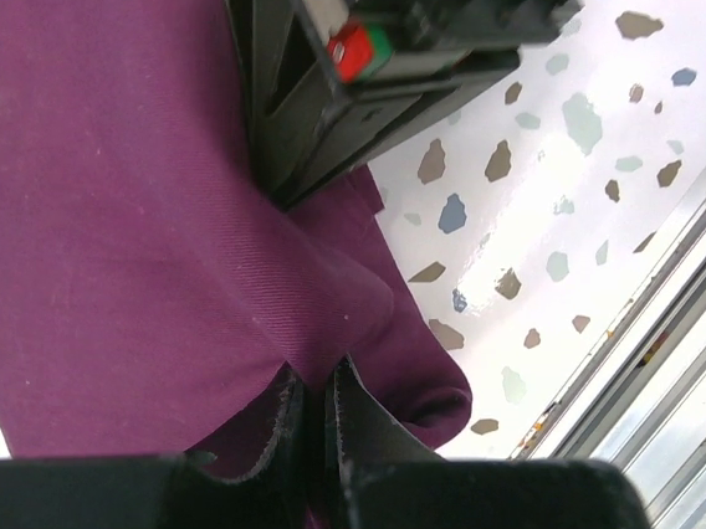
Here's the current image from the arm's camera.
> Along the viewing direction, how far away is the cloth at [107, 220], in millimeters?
191 millimeters.
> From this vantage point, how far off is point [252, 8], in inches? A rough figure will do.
5 inches.
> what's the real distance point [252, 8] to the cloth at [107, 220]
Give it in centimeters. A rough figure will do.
11 centimeters.
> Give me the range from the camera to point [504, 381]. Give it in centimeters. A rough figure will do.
24 centimeters.
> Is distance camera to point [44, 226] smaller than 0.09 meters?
No.
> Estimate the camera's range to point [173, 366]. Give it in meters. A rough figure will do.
0.19 meters.
